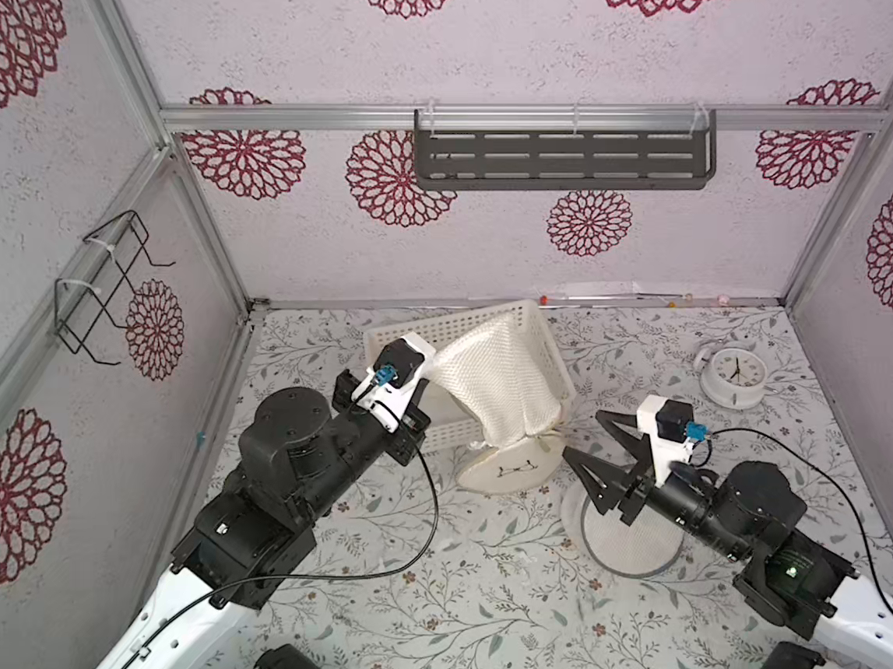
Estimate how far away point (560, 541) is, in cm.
90.4
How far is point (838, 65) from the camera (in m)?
0.91
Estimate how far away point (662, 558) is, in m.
0.84
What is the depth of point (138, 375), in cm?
93.1
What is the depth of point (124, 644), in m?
0.42
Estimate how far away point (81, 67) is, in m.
0.79
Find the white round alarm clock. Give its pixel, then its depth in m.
(734, 376), 1.061 m
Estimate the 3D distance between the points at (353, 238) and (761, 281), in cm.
86.8
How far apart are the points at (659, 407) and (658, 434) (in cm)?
2.7
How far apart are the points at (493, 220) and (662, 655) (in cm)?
80.0
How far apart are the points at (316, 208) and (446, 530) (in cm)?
64.3
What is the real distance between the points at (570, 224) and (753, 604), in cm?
79.1
